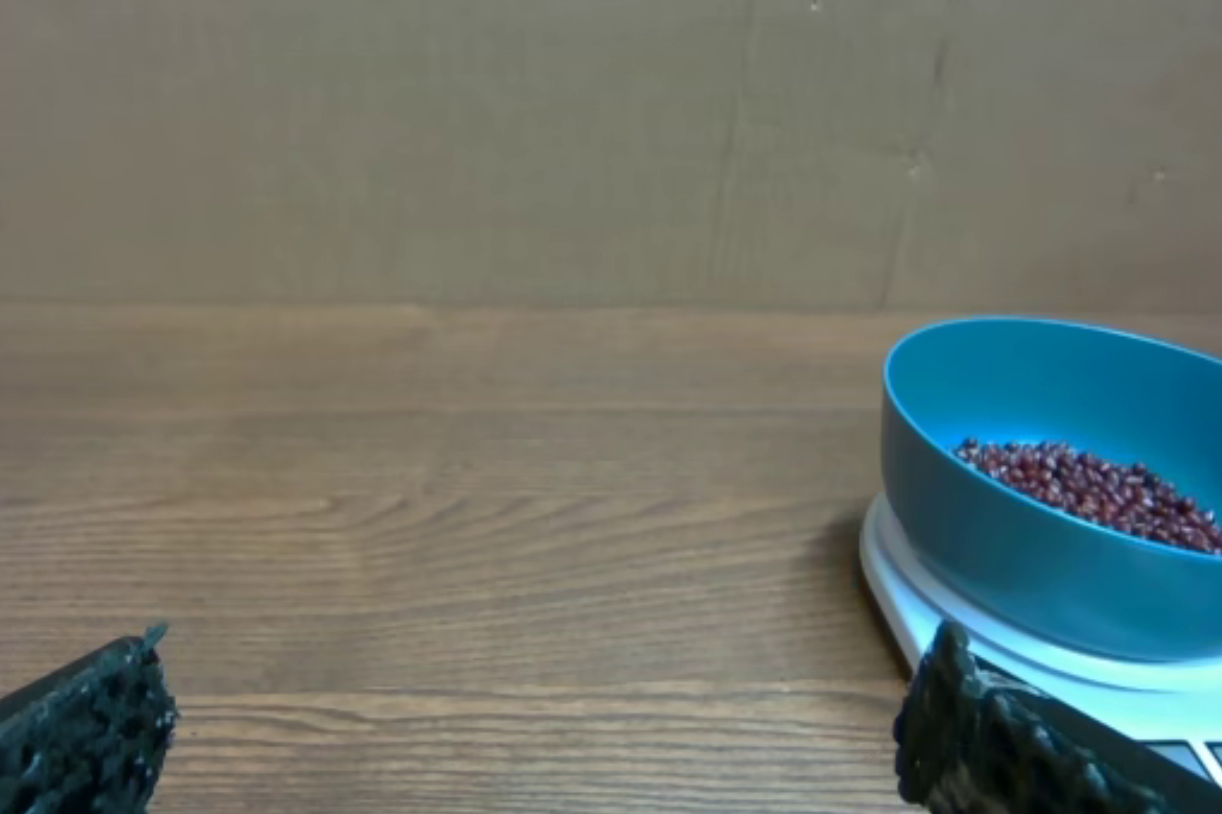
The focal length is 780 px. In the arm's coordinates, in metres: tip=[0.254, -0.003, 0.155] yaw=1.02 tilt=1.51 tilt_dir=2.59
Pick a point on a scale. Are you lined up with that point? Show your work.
Scale: pixel (1218, 714)
Where the gripper would land if lowered straight down: below the image
Error right in the image ≈ 0.235 m
Error up in the image ≈ 0.113 m
Image right, in the arm's axes = (cos(yaw), sin(yaw)) = (cos(1.02), sin(1.02)) = (0.523, 0.852)
Image up, in the arm's axes = (-sin(yaw), cos(yaw)) = (-0.852, 0.523)
Move = error right × image right + error up × image up = 0.235 × (0.523, 0.852) + 0.113 × (-0.852, 0.523) = (0.027, 0.259) m
Goal = tip + move = (0.254, -0.003) + (0.027, 0.259) = (0.281, 0.256) m
Distance to move = √(0.027² + 0.259²) = 0.260 m
Lined up (within 0.02 m)? 0.260 ≥ 0.02, so no
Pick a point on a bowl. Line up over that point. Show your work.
Bowl: pixel (999, 380)
Where the gripper would land if lowered straight down: below the image
Error right in the image ≈ 0.211 m
Error up in the image ≈ 0.253 m
Image right, in the arm's axes = (cos(yaw), sin(yaw)) = (cos(1.02), sin(1.02)) = (0.523, 0.852)
Image up, in the arm's axes = (-sin(yaw), cos(yaw)) = (-0.852, 0.523)
Move = error right × image right + error up × image up = 0.211 × (0.523, 0.852) + 0.253 × (-0.852, 0.523) = (-0.105, 0.312) m
Goal = tip + move = (0.254, -0.003) + (-0.105, 0.312) = (0.149, 0.309) m
Distance to move = √((-0.105)² + 0.312²) = 0.329 m
Lined up already (within 0.02 m)? 0.329 ≥ 0.02, so no
